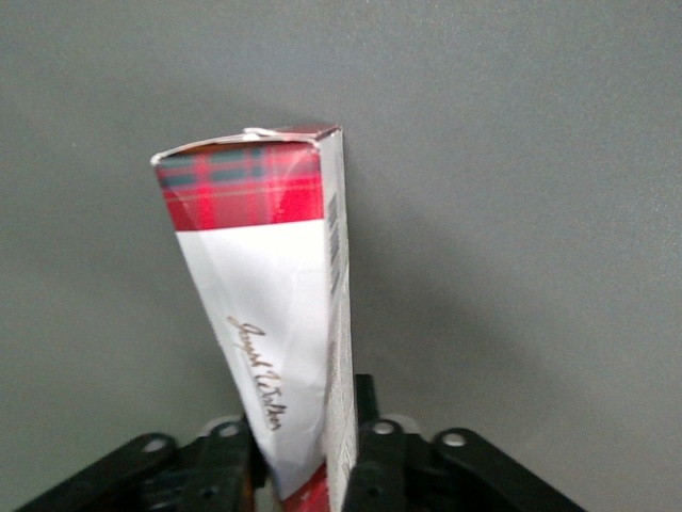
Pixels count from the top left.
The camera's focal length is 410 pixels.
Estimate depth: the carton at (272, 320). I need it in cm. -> 10.6cm
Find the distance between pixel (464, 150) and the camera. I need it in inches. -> 7.1in
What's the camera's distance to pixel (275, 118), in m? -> 0.184m
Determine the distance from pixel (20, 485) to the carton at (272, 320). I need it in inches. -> 11.5in
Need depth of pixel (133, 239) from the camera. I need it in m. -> 0.210m
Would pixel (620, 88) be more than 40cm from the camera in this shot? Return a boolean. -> false
